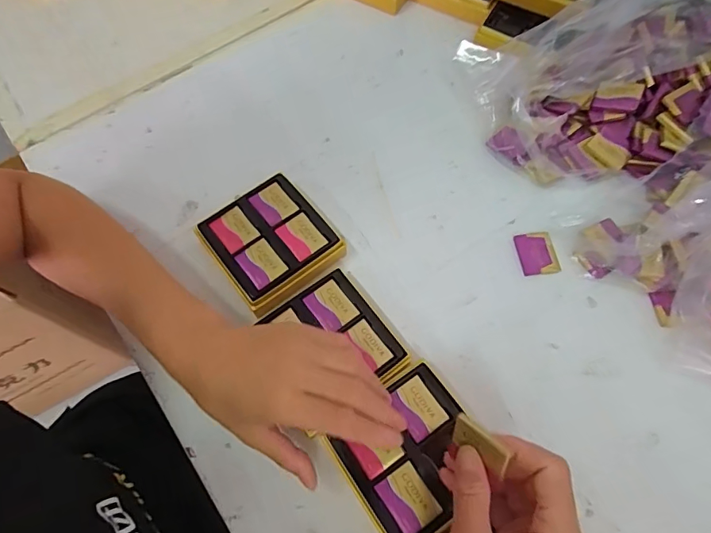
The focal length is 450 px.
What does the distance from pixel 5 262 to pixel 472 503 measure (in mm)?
360

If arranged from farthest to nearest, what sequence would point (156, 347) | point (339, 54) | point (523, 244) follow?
1. point (339, 54)
2. point (523, 244)
3. point (156, 347)

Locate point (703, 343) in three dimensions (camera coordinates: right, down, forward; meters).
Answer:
(0.276, 0.061, 0.367)

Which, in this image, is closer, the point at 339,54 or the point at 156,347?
the point at 156,347

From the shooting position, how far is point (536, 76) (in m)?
0.451

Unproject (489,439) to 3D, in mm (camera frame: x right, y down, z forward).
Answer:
(81, 105, 275)

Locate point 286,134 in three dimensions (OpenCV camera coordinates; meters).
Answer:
(-0.072, -0.137, 0.461)

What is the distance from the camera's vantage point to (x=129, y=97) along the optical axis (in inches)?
19.38

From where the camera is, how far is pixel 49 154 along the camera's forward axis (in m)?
0.456

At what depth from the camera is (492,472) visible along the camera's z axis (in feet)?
0.889

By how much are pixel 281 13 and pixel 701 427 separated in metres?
0.597

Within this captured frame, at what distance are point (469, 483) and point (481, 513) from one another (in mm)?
18

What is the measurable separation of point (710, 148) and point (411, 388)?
349 millimetres

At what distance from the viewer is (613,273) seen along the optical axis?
407 millimetres

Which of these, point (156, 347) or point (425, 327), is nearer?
point (156, 347)

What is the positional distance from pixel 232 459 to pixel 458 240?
26.9cm

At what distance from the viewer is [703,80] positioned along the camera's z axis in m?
0.443

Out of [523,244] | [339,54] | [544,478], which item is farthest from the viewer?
[339,54]

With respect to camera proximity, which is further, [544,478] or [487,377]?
[487,377]

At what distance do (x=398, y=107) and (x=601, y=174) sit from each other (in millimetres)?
212

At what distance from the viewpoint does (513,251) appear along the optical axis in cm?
41.4

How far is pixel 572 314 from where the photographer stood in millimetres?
393

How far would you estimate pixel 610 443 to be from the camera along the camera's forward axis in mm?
347
